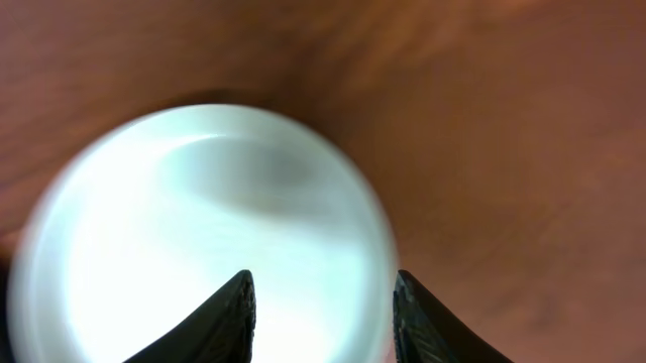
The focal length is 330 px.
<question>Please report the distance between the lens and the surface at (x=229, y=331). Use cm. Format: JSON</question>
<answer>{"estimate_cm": 7.2}</answer>
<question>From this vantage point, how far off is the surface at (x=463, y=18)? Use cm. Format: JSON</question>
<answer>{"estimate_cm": 21.4}</answer>
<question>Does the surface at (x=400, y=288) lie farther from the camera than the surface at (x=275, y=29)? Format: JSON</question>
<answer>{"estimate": false}</answer>
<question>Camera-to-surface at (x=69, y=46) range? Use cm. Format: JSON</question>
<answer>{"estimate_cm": 20.9}</answer>
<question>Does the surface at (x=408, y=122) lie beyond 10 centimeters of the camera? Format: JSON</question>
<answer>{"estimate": true}</answer>
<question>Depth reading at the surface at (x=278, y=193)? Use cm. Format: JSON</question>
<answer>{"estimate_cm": 19.1}</answer>
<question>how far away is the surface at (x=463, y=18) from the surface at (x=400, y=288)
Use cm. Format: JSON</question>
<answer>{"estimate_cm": 19.9}</answer>
